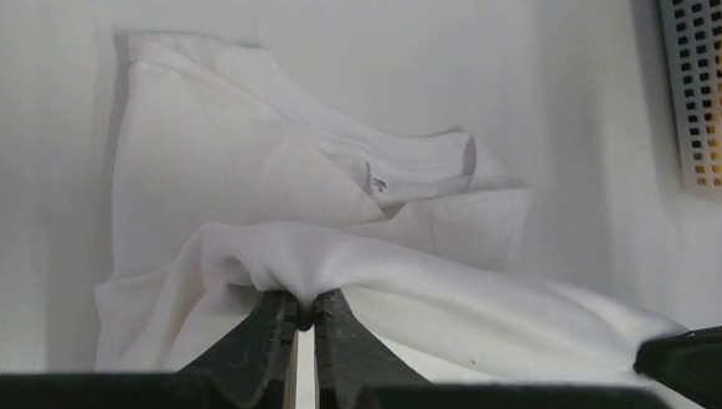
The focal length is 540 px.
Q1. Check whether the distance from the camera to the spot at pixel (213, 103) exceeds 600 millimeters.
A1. No

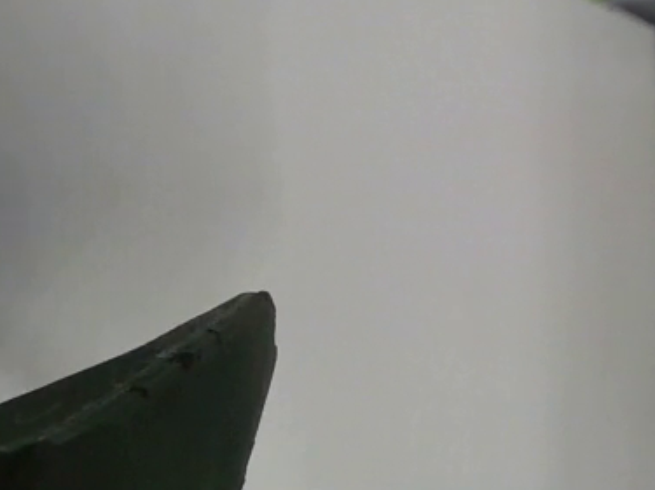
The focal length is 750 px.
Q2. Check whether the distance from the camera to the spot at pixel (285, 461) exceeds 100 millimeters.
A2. Yes

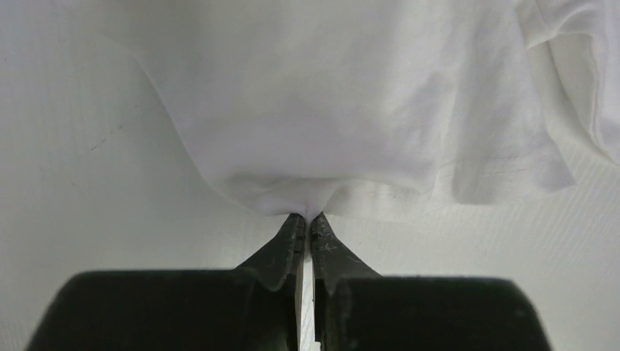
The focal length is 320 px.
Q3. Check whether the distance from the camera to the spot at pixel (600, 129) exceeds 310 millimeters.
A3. No

